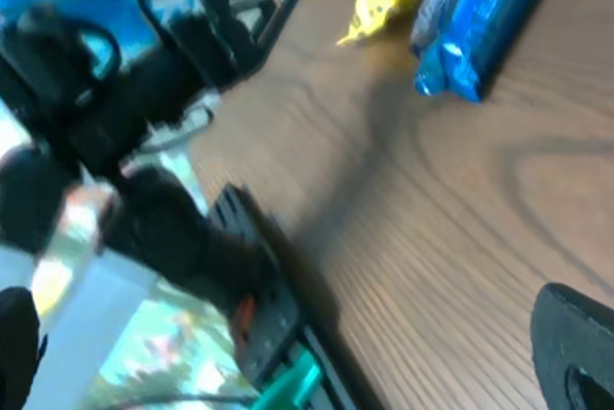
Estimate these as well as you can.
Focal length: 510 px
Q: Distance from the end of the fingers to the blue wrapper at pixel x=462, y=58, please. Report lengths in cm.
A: Around 30.2 cm to the blue wrapper at pixel x=462, y=58.
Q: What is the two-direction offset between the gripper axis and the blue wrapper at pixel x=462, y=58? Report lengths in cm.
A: In the gripper frame, pointing the fingers straight at the blue wrapper at pixel x=462, y=58 calls for a shift of 12.6 cm to the right and 2.6 cm down.
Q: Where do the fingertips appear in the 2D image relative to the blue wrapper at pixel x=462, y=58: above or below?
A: The fingertips appear below the blue wrapper at pixel x=462, y=58 in the 2D image.
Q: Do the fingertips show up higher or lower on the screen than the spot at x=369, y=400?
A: In the photo, the fingertips appear higher than the spot at x=369, y=400.
